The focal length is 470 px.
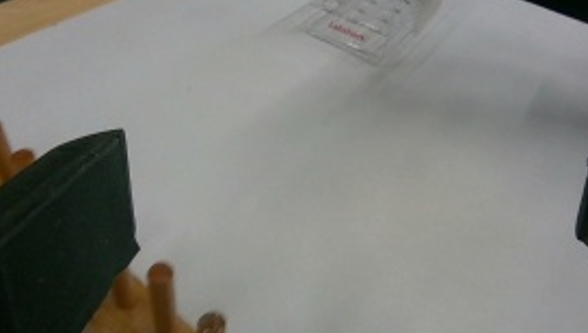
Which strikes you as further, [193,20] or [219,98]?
[193,20]

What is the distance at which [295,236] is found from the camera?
0.946 ft

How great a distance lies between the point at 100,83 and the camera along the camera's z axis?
364 mm

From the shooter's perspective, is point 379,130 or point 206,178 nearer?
point 206,178

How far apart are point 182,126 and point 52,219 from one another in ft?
0.913

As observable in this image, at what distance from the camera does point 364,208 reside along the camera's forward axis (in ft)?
1.009

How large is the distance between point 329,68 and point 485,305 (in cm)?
23.1

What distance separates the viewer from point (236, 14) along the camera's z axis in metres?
0.454

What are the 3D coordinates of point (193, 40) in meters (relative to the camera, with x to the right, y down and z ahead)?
(-0.090, -0.113, 0.416)

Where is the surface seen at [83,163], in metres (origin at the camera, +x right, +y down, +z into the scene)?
(-0.034, -0.001, 0.076)

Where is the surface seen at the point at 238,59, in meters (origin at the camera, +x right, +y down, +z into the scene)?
(-0.047, -0.093, 0.403)

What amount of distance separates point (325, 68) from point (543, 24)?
278 millimetres

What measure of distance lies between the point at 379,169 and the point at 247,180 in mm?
93

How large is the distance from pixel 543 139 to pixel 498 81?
7.6cm

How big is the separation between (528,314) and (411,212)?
0.288 feet

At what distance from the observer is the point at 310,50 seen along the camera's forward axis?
423mm

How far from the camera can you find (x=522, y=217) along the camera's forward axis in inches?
12.33

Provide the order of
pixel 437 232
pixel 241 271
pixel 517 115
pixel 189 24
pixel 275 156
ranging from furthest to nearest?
pixel 189 24 > pixel 517 115 > pixel 275 156 > pixel 437 232 > pixel 241 271

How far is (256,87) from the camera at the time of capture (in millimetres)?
380

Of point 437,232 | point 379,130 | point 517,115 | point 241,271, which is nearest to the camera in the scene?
point 241,271

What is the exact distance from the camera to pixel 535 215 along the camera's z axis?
0.315m

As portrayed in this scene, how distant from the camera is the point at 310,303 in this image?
260 millimetres
